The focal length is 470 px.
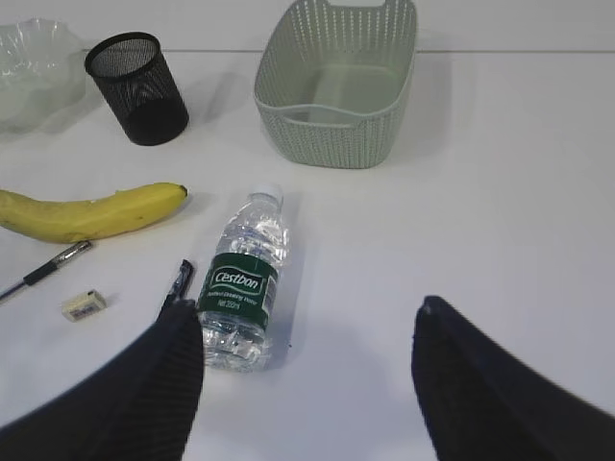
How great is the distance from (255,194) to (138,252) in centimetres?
13.7

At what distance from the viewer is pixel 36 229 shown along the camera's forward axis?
466 millimetres

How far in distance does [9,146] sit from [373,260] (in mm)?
487

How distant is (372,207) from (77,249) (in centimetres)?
30.1

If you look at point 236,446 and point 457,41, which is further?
point 457,41

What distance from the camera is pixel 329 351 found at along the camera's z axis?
39.2cm

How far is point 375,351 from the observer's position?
38.7 centimetres

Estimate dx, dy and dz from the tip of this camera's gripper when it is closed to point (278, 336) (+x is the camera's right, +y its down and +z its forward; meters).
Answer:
(-0.026, 0.081, 0.285)

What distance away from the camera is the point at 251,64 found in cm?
64.5

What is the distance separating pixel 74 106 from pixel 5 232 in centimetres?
20.5

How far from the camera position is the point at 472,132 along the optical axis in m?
0.519

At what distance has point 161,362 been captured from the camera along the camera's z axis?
3.47 inches

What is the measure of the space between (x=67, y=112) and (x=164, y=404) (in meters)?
0.636

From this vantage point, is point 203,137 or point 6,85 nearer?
point 203,137

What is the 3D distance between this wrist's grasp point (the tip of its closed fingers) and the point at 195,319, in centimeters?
2.8

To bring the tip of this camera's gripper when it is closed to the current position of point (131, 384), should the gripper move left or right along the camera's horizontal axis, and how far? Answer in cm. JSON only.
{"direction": "left", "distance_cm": 2.8}

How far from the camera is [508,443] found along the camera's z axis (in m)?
0.067

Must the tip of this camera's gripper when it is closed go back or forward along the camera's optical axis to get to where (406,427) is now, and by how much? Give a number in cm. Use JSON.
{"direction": "forward", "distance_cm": 23.0}

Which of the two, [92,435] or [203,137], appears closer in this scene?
[92,435]

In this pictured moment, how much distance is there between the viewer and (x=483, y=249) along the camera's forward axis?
0.429m

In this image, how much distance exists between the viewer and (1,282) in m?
0.477

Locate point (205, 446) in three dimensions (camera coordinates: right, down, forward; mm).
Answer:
(-79, 178, 363)

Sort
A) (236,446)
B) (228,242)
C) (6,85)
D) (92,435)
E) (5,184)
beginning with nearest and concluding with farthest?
1. (92,435)
2. (236,446)
3. (228,242)
4. (5,184)
5. (6,85)

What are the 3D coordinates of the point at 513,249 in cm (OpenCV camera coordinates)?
(18.3, 3.3, 42.5)

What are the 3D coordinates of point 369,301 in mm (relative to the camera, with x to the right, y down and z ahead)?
(53, 78, 414)

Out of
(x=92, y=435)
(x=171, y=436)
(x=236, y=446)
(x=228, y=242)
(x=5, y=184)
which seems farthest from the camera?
(x=5, y=184)

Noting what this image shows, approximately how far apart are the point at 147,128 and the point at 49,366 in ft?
0.890
